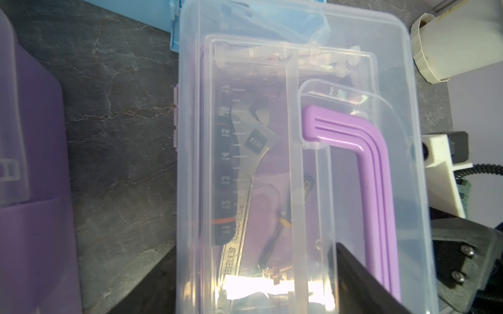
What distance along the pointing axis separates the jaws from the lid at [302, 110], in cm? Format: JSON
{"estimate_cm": 2.7}
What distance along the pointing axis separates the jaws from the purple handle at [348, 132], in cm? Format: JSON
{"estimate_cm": 2.2}
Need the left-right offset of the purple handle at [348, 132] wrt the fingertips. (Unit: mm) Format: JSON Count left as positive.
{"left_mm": -49}
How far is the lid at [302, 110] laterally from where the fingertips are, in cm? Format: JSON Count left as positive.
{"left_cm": -2.5}
